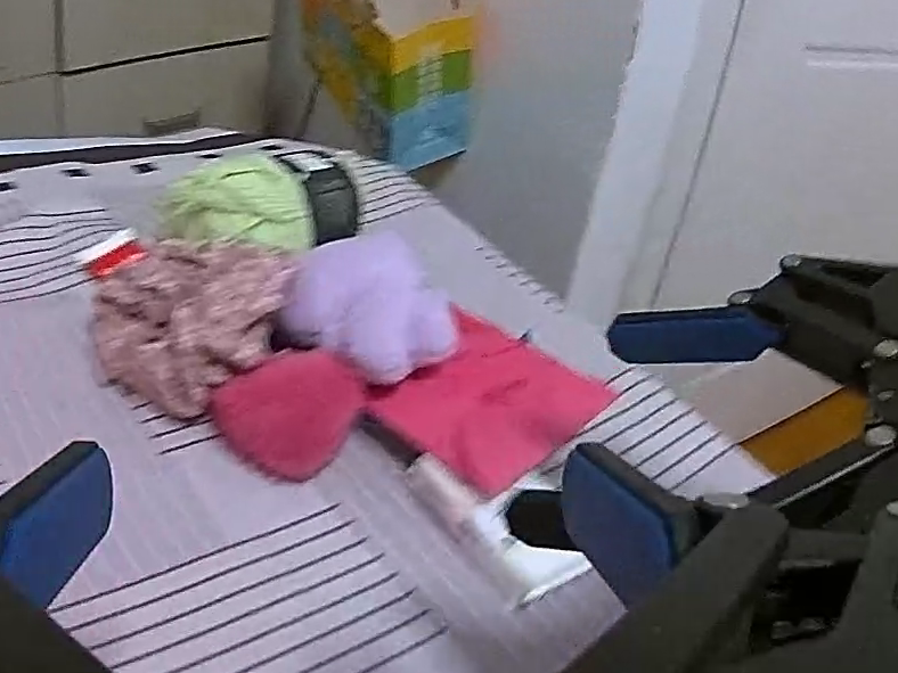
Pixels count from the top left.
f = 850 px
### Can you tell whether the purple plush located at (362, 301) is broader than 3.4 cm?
Yes.

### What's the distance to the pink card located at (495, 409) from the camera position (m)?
Approximately 0.376 m.

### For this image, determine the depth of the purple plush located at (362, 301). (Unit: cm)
39.3 cm, roughly.

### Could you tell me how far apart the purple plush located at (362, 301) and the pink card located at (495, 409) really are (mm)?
About 79 mm apart.

